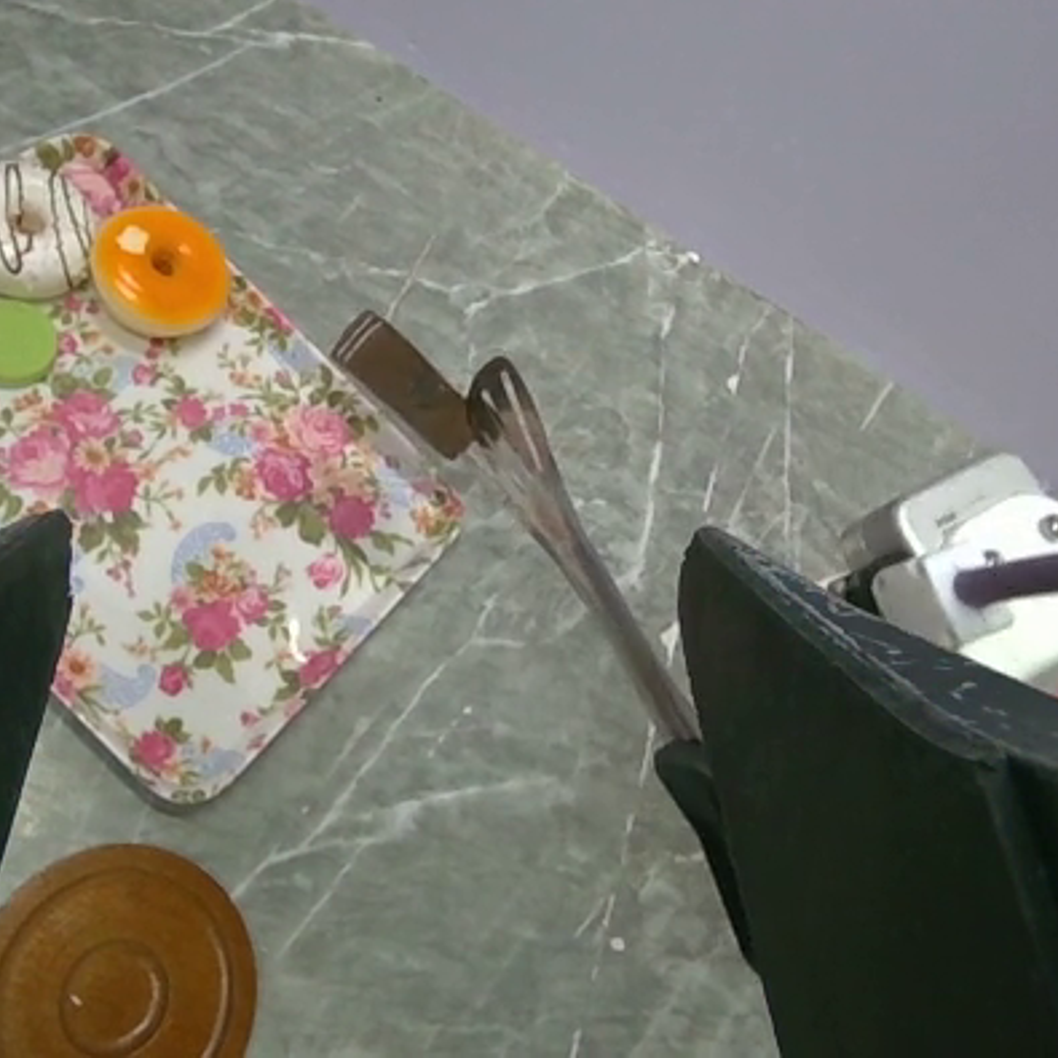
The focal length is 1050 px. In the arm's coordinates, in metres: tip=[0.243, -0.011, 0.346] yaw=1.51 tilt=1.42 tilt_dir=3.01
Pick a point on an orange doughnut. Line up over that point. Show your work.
Orange doughnut: at (159, 266)
Going straight down, the gripper lands at: (45, 848)
Gap right in the image ≈ 0.002 m
Gap up in the image ≈ 0.272 m
Image right, in the arm's axes = (cos(yaw), sin(yaw)) = (cos(1.51), sin(1.51)) = (0.061, 0.998)
Image up, in the arm's axes = (-sin(yaw), cos(yaw)) = (-0.998, 0.061)
Move = gap right × image right + gap up × image up = 0.002 × (0.061, 0.998) + 0.272 × (-0.998, 0.061) = (-0.271, 0.019) m
Target = tip + move = (0.243, -0.011) + (-0.271, 0.019) = (-0.028, 0.008) m
Length of the move = √((-0.271)² + 0.019²) = 0.272 m
Lined up before the move (within 0.02 m)? 0.272 ≥ 0.02, so no
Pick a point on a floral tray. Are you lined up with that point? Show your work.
Floral tray: at (253, 523)
Going straight down, the gripper lands at: (45, 848)
Gap right in the image ≈ 0.070 m
Gap up in the image ≈ 0.153 m
Image right, in the arm's axes = (cos(yaw), sin(yaw)) = (cos(1.51), sin(1.51)) = (0.061, 0.998)
Image up, in the arm's axes = (-sin(yaw), cos(yaw)) = (-0.998, 0.061)
Move = gap right × image right + gap up × image up = 0.070 × (0.061, 0.998) + 0.153 × (-0.998, 0.061) = (-0.148, 0.079) m
Target = tip + move = (0.243, -0.011) + (-0.148, 0.079) = (0.095, 0.068) m
Length of the move = √((-0.148)² + 0.079²) = 0.168 m
Lined up (within 0.02 m)? 0.168 ≥ 0.02, so no
